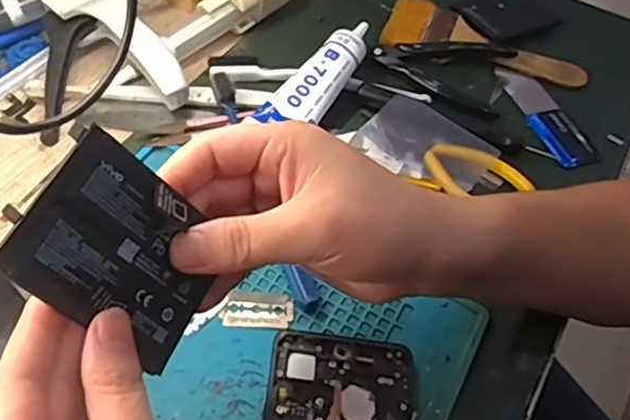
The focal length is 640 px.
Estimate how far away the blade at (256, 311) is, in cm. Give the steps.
Opposite edges: (221, 310), (294, 313)
Actual size ≈ 4.2 cm
Apparent size = √((294 - 221)² + (313 - 310)²) = 73 px
Distance = focal length × actual size / apparent size = 640 × 4.2 / 73 = 36.8 cm
